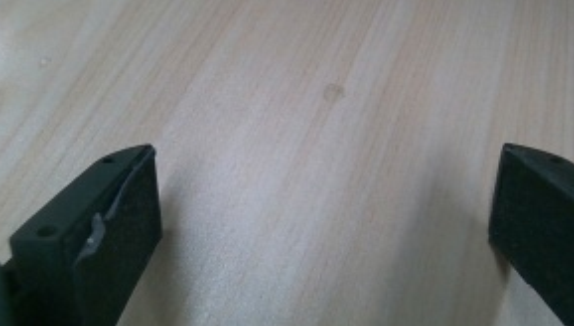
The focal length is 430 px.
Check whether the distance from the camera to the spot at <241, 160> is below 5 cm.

nope

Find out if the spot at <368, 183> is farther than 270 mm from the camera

nope

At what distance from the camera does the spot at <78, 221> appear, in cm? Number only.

6.4

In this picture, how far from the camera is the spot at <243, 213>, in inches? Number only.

4.2

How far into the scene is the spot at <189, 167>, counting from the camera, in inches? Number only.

4.4

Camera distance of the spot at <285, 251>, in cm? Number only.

10.3

